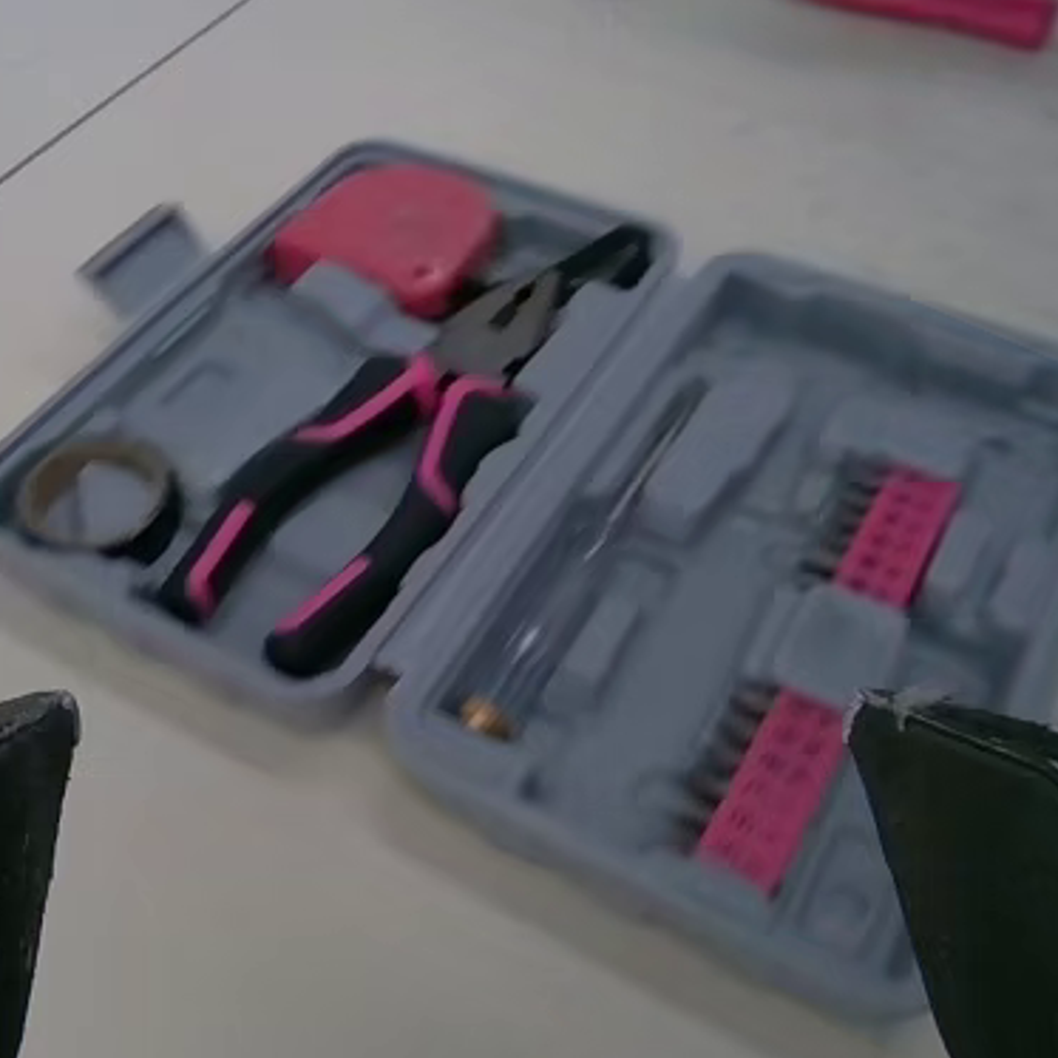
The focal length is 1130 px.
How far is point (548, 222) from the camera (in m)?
0.340
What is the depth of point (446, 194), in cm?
34.1
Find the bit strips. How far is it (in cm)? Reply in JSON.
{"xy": [767, 775], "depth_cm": 22.2}
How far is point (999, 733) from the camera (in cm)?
8.4
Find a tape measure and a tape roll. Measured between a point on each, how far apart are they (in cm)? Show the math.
Tape measure: at (395, 231), depth ≈ 33.3 cm
Tape roll: at (106, 497), depth ≈ 28.4 cm
Difference across the image ≈ 11.3 cm
Depth difference = 33.3 - 28.4 = 4.9 cm
Total distance = √(difference across the image² + depth difference²) = √(11.3² + 4.9²) = 12.3 cm
